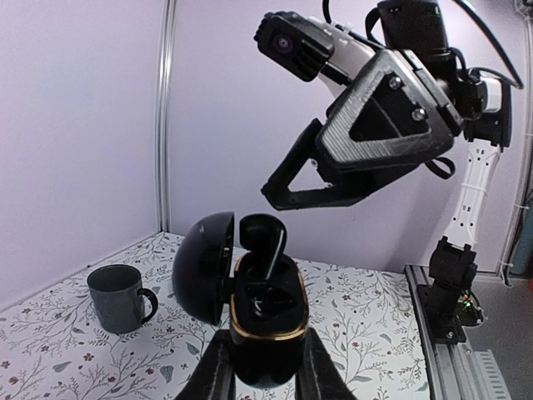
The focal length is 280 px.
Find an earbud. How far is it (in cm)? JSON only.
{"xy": [263, 233], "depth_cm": 10.3}
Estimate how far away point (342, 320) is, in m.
0.46
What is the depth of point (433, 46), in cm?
17.8
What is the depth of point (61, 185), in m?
0.51
